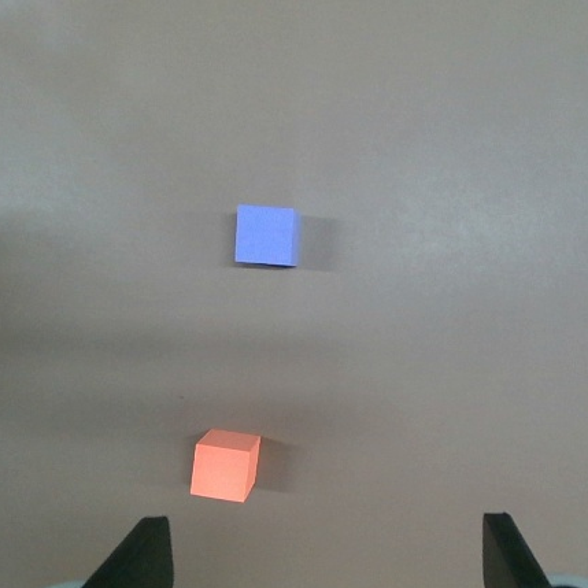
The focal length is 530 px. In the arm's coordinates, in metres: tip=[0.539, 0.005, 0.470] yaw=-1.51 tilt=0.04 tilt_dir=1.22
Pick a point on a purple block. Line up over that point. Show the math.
Purple block: at (265, 233)
Where the gripper would land: (362, 340)
Offset right in the image ≈ -0.100 m
Offset up in the image ≈ 0.122 m
Image right, in the arm's axes = (cos(yaw), sin(yaw)) = (cos(-1.51), sin(-1.51)) = (0.061, -0.998)
Image up, in the arm's axes = (-sin(yaw), cos(yaw)) = (0.998, 0.061)
Move = offset right · image right + offset up · image up = -0.100 · (0.061, -0.998) + 0.122 · (0.998, 0.061) = (0.116, 0.107) m
Target = tip + move = (0.539, 0.005) + (0.116, 0.107) = (0.655, 0.112) m
Distance to move = √(0.116² + 0.107²) = 0.158 m
Lined up before the move (within 0.02 m)? 0.158 ≥ 0.02, so no
